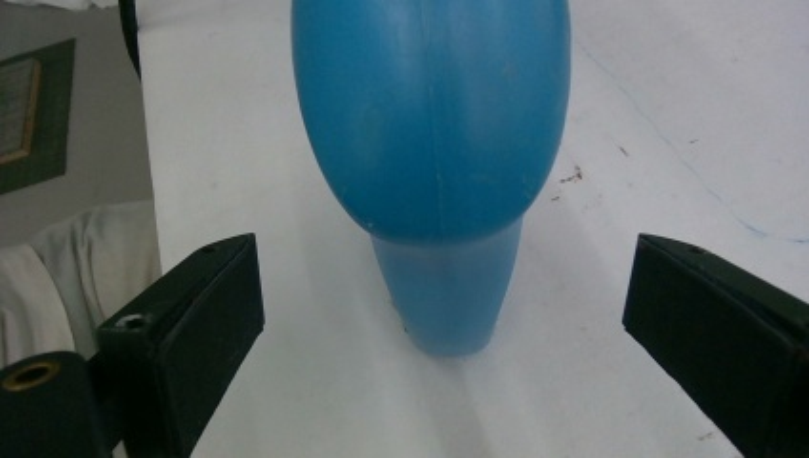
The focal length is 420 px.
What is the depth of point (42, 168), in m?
1.168
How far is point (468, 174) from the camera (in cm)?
6.8
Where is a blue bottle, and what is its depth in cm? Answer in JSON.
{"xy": [434, 77], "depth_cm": 6.3}
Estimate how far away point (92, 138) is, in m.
1.204
